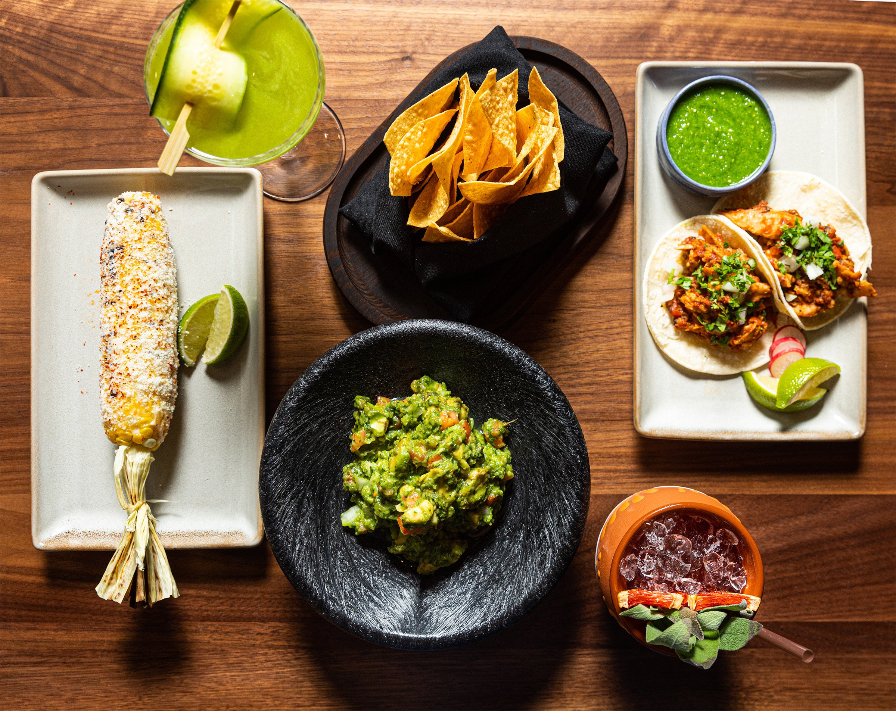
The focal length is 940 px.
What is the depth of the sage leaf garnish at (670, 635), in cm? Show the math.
Opposite edges: (651, 640), (690, 640)
Physical size ~ 2.3 cm
Size in pixels = 690 - 651 = 39 px
Distance = focal length * physical size / size in pixels = 940 * 2.3 / 39 = 55.4 cm
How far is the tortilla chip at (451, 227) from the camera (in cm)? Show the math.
Opposite edges: (422, 239), (473, 240)
Physical size ~ 3.2 cm
Size in pixels = sqrt((473 - 422)**2 + (240 - 239)**2) = 51 px
Distance = focal length * physical size / size in pixels = 940 * 3.2 / 51 = 59.0 cm
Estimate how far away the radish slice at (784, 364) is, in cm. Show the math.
Opposite edges: (771, 375), (799, 352)
Physical size ~ 2.5 cm
Size in pixels = sqrt((799 - 771)**2 + (375 - 352)**2) = 36 px
Distance = focal length * physical size / size in pixels = 940 * 2.5 / 36 = 65.3 cm
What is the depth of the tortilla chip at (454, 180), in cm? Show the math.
Opposite edges: (460, 150), (450, 204)
Physical size ~ 3.5 cm
Size in pixels = sqrt((460 - 450)**2 + (204 - 150)**2) = 55 px
Distance = focal length * physical size / size in pixels = 940 * 3.5 / 55 = 59.8 cm
